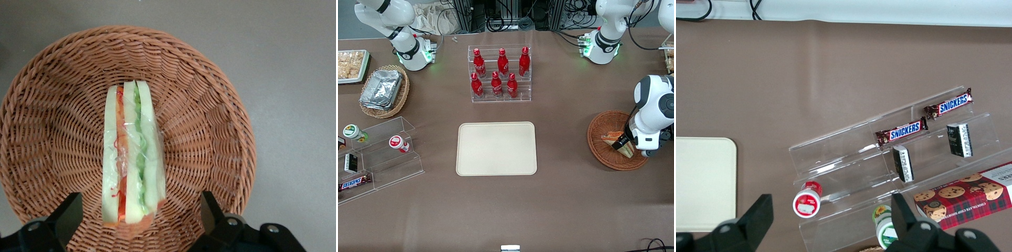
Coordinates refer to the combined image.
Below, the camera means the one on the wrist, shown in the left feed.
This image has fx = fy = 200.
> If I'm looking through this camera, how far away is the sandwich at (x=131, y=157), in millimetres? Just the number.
175
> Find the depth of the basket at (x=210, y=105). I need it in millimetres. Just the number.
233
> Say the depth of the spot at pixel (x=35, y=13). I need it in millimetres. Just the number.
256
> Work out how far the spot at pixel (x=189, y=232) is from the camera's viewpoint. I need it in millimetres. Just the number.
258
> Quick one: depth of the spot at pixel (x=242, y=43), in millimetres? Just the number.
250
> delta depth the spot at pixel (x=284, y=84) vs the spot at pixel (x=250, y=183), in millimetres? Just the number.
37
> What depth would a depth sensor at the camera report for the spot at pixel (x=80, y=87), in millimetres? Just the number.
254
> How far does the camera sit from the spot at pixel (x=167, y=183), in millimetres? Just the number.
267
